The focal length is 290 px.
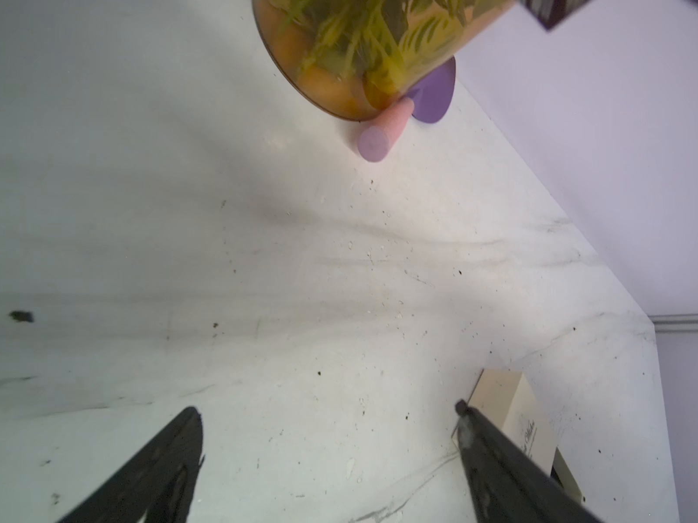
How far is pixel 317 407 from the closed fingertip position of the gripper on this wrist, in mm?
103

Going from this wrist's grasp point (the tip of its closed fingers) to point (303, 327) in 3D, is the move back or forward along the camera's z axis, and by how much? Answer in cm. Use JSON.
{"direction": "forward", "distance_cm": 9.8}

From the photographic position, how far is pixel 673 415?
65.2 centimetres

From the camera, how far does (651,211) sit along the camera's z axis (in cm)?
50.7

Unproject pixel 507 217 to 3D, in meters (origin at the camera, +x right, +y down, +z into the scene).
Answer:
(0.204, -0.054, 0.392)

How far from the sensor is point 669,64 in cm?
34.7

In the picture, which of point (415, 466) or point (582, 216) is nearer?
point (415, 466)

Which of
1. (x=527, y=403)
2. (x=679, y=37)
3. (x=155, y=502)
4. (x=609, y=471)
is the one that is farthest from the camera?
(x=609, y=471)

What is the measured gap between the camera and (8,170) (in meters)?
0.123

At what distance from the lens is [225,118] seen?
0.616 feet

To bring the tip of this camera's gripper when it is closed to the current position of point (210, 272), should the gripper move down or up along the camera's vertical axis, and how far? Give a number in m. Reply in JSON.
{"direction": "up", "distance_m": 0.043}

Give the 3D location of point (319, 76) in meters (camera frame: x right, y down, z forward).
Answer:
(-0.022, -0.130, 0.218)

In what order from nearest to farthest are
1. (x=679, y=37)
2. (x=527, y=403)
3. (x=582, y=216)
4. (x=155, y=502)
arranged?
(x=155, y=502) < (x=527, y=403) < (x=679, y=37) < (x=582, y=216)

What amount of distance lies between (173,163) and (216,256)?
56mm

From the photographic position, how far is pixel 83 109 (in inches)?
5.65

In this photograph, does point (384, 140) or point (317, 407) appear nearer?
point (317, 407)

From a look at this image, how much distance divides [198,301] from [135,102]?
0.111m

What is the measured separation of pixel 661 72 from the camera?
1.164 ft

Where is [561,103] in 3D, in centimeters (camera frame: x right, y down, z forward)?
(28.5, -20.0, 40.7)

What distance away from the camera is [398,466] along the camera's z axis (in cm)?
21.9

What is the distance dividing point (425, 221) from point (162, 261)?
0.741ft

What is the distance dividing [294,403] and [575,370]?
0.428 m

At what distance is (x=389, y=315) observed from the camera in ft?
0.787

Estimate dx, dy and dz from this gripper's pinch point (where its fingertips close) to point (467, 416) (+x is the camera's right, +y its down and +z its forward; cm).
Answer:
(4.4, -0.1, 0.4)

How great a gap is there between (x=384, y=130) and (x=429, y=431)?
0.736ft

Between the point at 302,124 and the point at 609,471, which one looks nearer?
the point at 302,124

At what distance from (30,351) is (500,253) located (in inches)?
15.93
